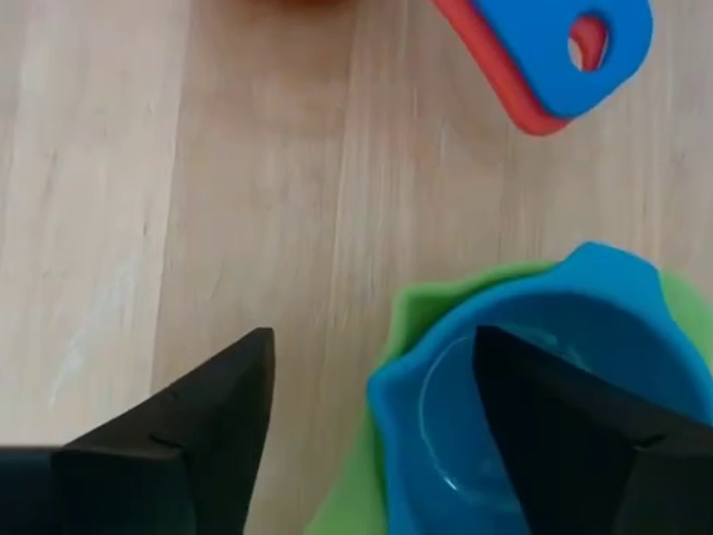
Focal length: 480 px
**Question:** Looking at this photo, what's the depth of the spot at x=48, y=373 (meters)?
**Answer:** About 0.126 m

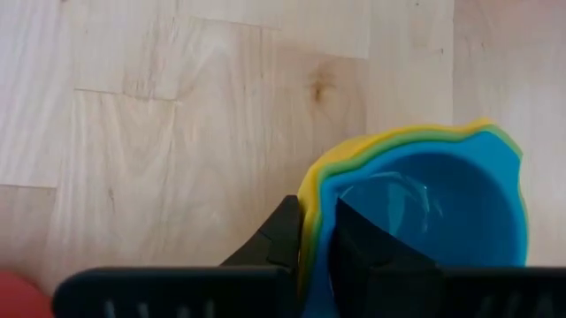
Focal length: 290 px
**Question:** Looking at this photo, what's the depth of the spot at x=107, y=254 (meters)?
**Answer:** About 0.123 m

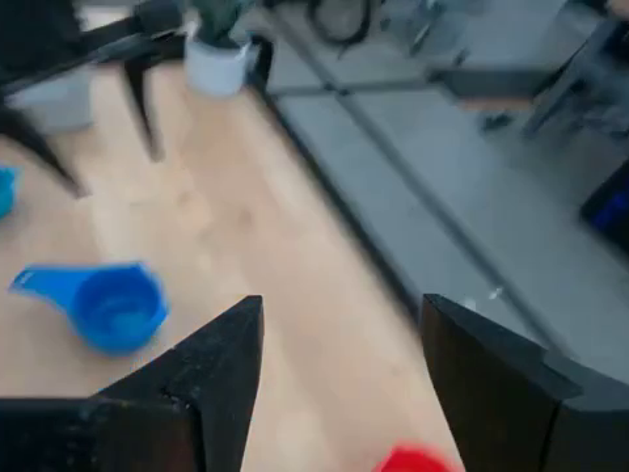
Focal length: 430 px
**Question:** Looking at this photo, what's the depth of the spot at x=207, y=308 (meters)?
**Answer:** About 0.449 m

